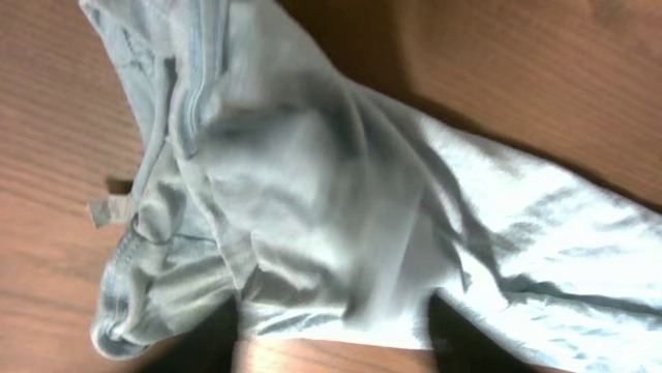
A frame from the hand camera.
What is the distance between the camera and pixel <570, 141>?
Answer: 18 cm
How far does the camera sit from pixel <385, 85>?
Answer: 16 cm
Measured from the camera, is pixel <51, 110> farther than pixel <581, 230>? (Y/N)
Answer: N
How far off is pixel <78, 291> from whoever took this picture?
Answer: 20 cm
How far into the scene is pixel <623, 205>, counting from the camera?
Answer: 20 cm
